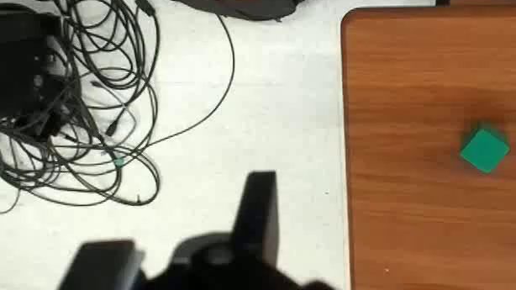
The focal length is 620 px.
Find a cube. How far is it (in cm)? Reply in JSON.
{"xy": [487, 148], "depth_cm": 51.8}
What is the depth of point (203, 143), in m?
1.535
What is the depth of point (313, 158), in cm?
147.4
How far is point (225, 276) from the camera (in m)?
0.105
